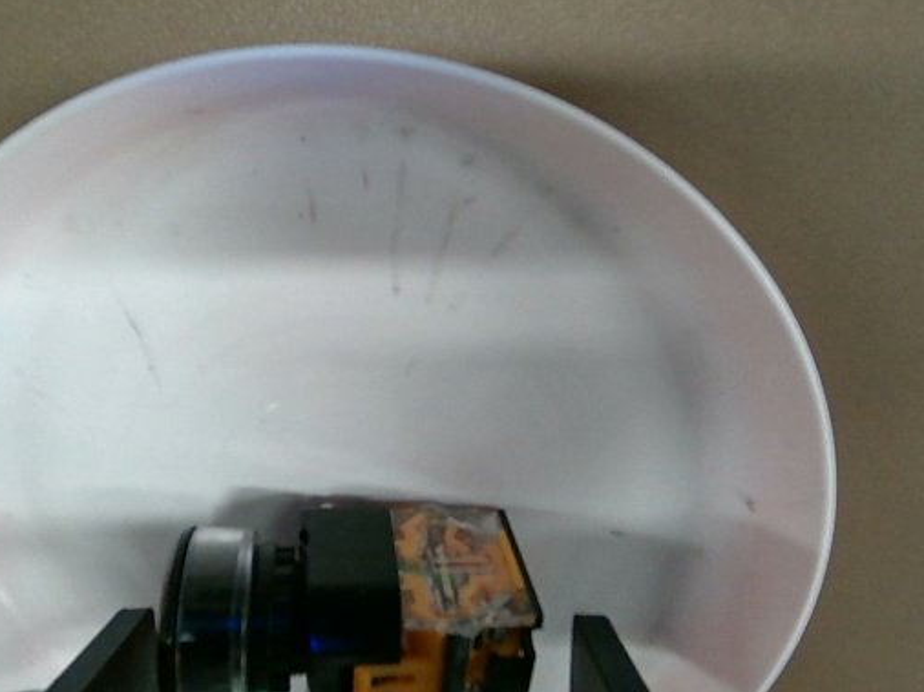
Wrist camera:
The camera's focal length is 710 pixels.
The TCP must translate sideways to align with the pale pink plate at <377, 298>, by 0.3 centimeters to the right.
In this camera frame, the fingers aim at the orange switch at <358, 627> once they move up.
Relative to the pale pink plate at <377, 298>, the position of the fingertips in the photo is lower.
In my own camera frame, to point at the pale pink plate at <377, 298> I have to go up.
